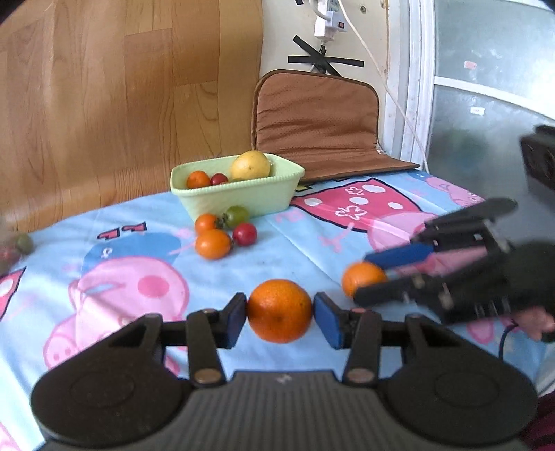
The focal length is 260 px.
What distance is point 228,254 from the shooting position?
26.1 cm

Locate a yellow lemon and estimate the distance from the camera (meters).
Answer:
(250, 164), 0.380 meters

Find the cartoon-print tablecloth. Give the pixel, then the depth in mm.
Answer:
[104,284], 211 mm

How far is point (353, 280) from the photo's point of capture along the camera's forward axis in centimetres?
17.8

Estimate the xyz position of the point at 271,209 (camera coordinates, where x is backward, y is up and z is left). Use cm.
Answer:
(-33.3, 3.8, 1.6)

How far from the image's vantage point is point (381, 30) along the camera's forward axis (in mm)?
522

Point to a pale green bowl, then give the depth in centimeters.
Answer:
(239, 200), 30.0 centimeters

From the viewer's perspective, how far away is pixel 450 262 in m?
0.24

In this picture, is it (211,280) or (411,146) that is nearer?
(211,280)

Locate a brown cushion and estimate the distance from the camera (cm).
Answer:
[316,121], 55.8 cm

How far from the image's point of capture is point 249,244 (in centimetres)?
27.0

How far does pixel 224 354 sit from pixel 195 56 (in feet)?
1.56

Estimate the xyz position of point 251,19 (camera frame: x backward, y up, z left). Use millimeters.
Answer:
(-363, 421, 63)

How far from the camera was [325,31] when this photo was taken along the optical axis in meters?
0.43

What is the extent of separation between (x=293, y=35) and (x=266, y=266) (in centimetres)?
51.6

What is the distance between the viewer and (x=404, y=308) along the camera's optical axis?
19.6 centimetres

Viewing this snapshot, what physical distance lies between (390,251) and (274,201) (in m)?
0.17

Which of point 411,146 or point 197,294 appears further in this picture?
point 411,146

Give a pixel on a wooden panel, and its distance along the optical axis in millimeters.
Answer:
[121, 87], 334 millimeters

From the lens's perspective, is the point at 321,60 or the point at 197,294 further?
the point at 321,60

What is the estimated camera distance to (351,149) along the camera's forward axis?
0.63m

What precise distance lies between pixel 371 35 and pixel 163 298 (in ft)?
2.54
